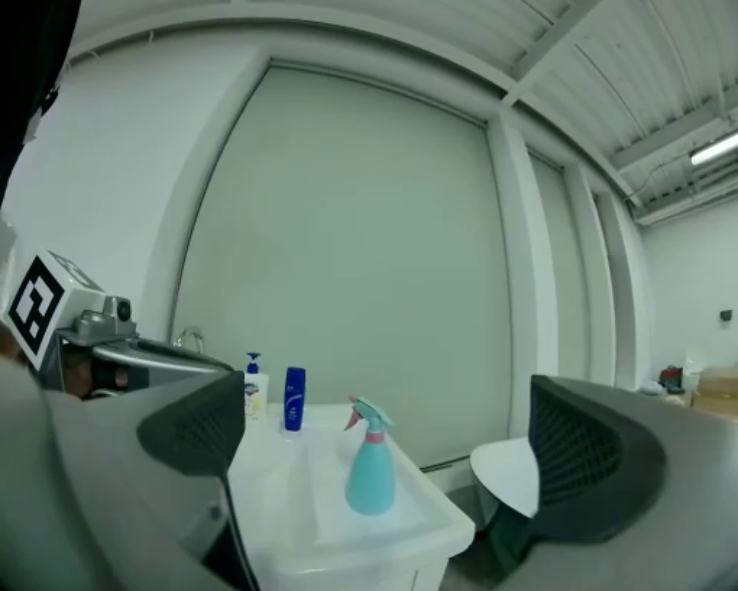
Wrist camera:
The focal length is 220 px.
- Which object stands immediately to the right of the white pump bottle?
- A blue bottle stands immediately to the right of the white pump bottle.
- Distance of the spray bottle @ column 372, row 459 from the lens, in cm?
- About 30.5 centimetres from the camera.
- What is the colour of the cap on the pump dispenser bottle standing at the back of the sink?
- The cap of the pump dispenser bottle is dark blue.
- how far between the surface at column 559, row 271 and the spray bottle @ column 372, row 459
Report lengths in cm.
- Best guess: 168.4 centimetres.
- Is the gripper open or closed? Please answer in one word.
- Open
